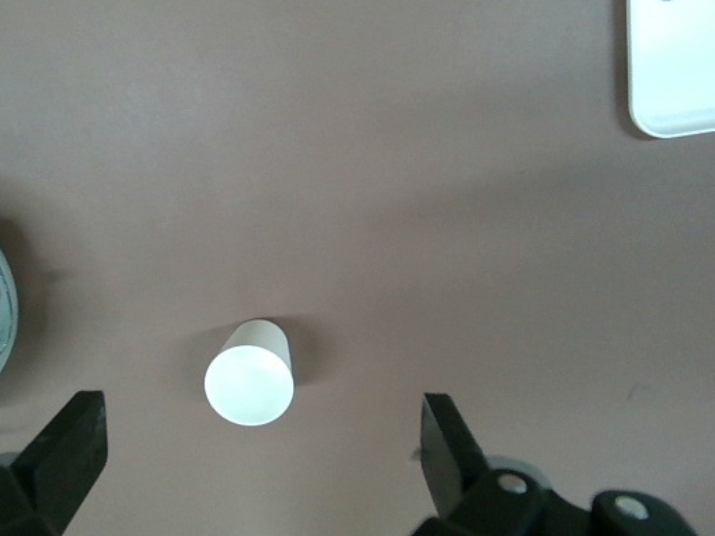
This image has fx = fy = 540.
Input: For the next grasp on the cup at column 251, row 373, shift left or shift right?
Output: Left, as far as I can tell.
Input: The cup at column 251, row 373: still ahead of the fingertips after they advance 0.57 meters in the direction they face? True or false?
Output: False
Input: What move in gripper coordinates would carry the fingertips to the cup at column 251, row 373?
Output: You'd move 0.030 meters to the left, 0.093 meters down and 0.283 meters forward.
